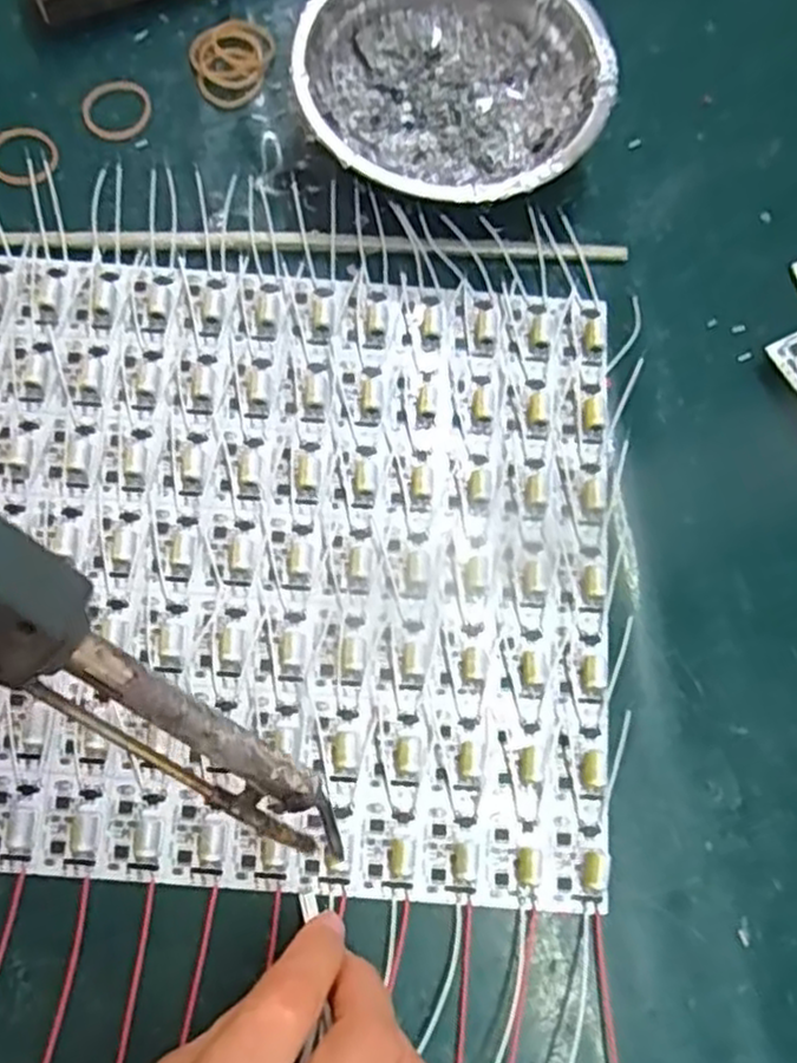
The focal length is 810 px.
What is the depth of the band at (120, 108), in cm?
36.3
